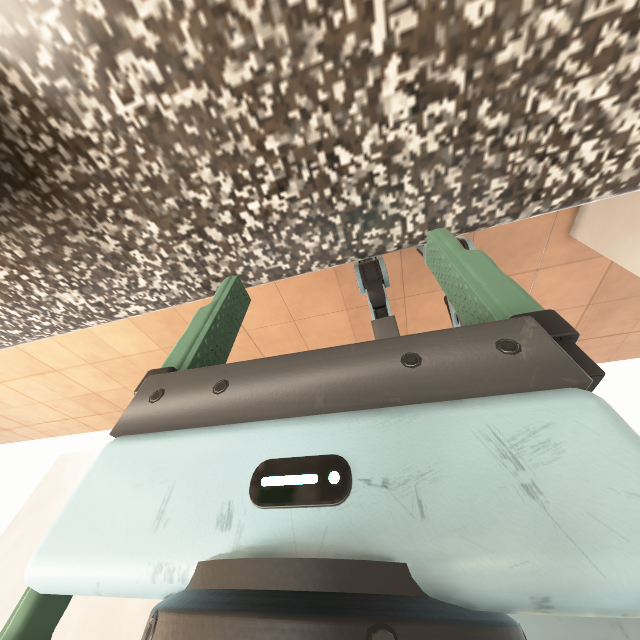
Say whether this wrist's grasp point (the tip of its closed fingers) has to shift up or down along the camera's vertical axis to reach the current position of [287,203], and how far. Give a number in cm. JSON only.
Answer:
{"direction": "up", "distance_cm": 5.1}

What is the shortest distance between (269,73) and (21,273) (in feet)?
0.875

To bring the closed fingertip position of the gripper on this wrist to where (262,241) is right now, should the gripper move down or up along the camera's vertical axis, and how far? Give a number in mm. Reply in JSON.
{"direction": "up", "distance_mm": 31}

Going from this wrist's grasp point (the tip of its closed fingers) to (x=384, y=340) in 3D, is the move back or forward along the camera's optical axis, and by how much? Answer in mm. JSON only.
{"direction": "back", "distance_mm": 84}

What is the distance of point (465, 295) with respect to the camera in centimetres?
9.7

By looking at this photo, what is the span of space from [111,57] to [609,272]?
188.6cm

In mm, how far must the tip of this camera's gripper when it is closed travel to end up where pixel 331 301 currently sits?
1234

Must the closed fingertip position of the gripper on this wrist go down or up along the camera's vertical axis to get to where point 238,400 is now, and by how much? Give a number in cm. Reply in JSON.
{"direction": "down", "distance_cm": 5.1}

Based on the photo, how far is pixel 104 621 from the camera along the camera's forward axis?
181.6 centimetres

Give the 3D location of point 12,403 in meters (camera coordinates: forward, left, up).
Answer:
(2.250, 2.786, -0.757)

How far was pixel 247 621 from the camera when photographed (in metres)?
0.028

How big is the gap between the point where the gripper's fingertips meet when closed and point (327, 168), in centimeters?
6.7

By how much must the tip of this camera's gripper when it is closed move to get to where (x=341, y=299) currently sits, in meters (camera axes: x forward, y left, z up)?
(1.219, -0.113, 0.082)

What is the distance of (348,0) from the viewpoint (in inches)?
4.47

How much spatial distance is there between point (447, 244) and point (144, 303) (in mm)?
260

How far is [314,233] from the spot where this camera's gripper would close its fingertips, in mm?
53

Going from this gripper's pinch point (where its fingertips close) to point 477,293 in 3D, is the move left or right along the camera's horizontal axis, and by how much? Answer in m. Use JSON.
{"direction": "right", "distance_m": 0.050}

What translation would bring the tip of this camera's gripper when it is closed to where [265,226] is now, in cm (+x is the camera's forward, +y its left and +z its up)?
(3.6, 4.6, 3.9)

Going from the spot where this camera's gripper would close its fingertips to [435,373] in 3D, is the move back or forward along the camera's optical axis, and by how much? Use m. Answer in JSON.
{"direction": "back", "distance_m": 0.095}

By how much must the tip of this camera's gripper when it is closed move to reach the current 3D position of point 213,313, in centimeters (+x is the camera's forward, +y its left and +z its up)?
(-2.4, 5.9, -2.7)
